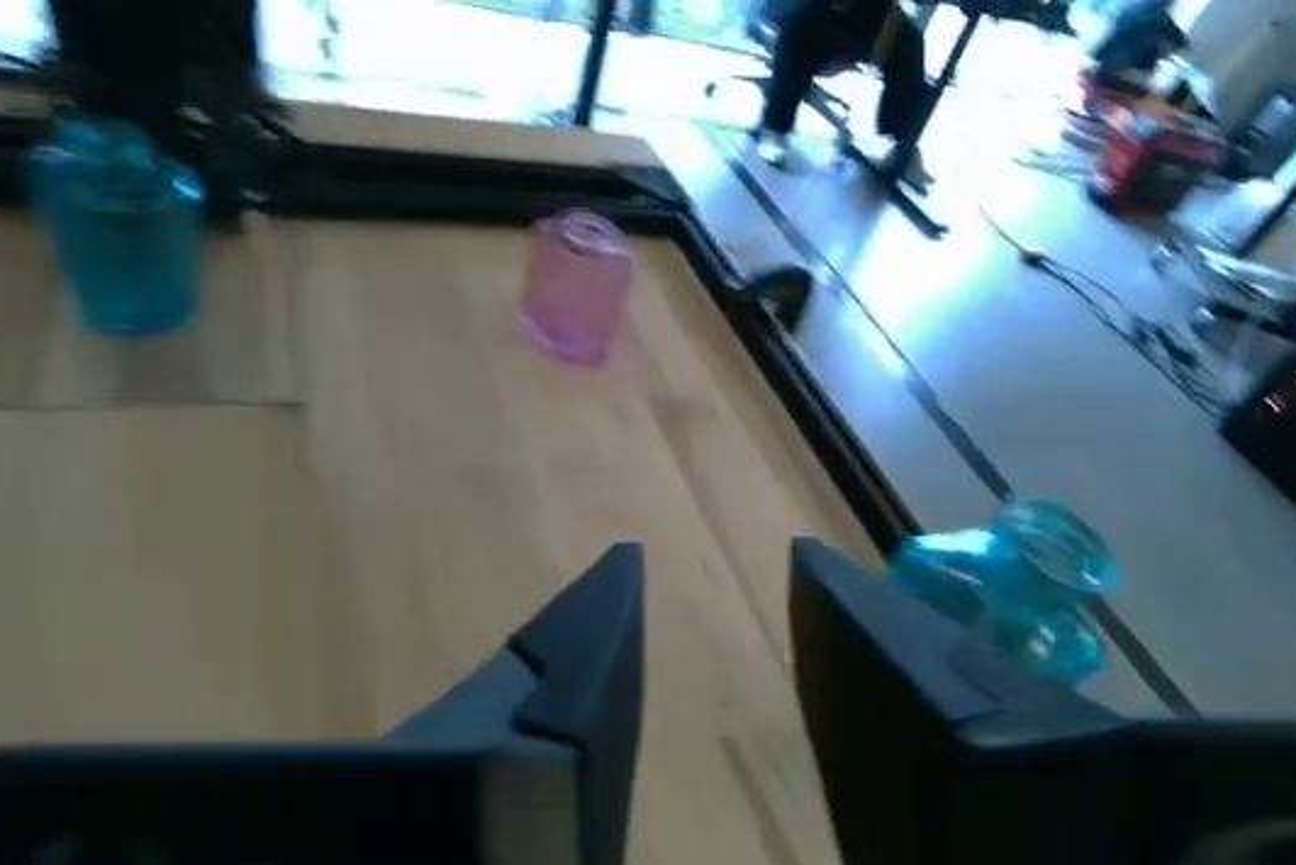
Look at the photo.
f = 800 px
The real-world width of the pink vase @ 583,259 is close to 65 mm.
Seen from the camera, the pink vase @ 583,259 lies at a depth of 465 mm.
